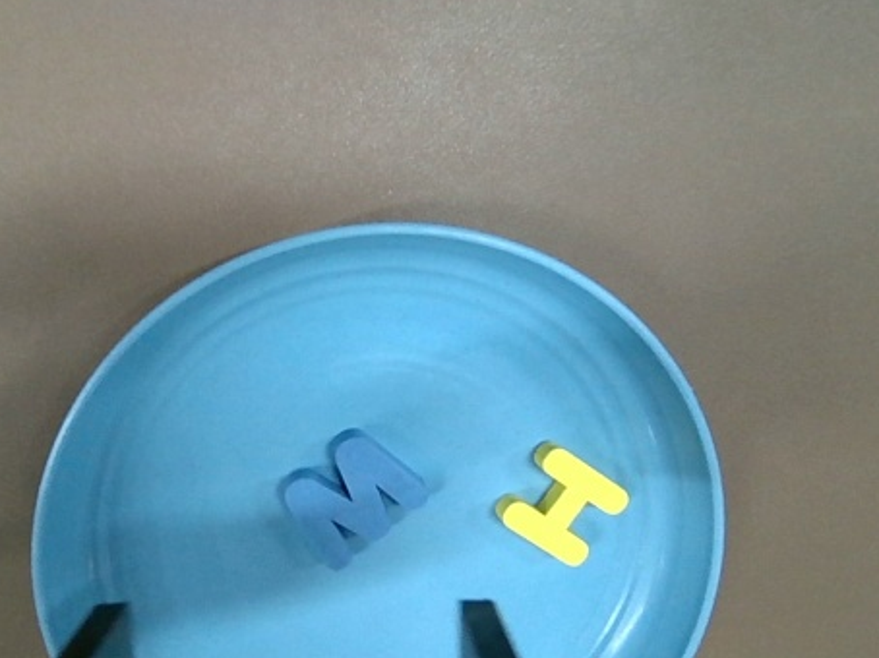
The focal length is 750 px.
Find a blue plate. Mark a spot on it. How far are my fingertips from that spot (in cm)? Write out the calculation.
Where the fingertips would meet: at (295, 626), depth ≈ 16.4 cm
Blue plate: at (303, 351), depth ≈ 21.8 cm
Ahead = object depth - fingertip depth = 21.8 - 16.4 = 5.4 cm
Right of the fingertips ≈ -0.1 cm
Down from the fingertips ≈ -6.0 cm
Total distance = sqrt(ahead^2 + right^2 + down^2) = sqrt(5.4^2 + (-0.1)^2 + (-6.0)^2) = 8.1 cm
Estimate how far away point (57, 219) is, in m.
0.210
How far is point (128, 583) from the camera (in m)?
0.226
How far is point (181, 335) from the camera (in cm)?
20.5
